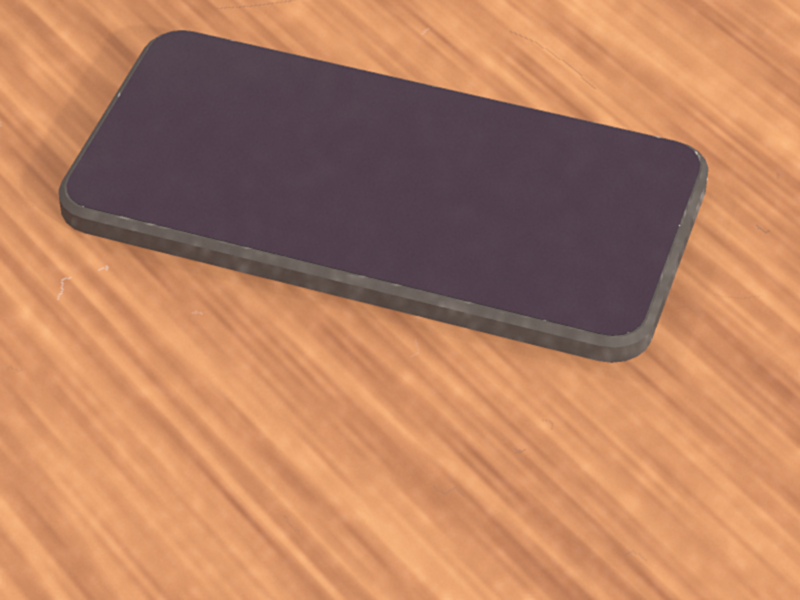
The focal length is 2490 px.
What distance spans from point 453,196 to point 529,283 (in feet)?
0.10

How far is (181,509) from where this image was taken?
1.702 ft

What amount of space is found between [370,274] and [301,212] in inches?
0.99

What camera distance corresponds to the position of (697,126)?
1.962 ft

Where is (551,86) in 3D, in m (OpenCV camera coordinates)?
(0.037, -0.052, 0.608)

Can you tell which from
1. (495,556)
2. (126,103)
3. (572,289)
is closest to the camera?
(495,556)

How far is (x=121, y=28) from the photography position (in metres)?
0.62

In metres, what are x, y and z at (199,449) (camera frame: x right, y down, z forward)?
(-0.043, 0.032, 0.530)

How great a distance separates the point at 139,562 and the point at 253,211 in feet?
0.31

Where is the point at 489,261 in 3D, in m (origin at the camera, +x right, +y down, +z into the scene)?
(0.020, -0.009, 0.556)

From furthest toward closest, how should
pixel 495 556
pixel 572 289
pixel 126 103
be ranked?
pixel 126 103, pixel 572 289, pixel 495 556

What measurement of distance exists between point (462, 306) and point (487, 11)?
0.11m

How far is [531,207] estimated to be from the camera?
0.57 meters

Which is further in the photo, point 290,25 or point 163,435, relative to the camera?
point 290,25

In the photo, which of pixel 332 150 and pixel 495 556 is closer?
pixel 495 556

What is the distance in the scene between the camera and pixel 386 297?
0.55m

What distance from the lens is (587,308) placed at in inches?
21.50

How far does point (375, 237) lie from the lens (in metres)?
0.56

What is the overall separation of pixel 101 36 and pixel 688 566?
8.32 inches

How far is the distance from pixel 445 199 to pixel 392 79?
0.04 metres

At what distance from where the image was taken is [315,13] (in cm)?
62.6

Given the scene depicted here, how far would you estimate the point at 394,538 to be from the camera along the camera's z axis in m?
0.51
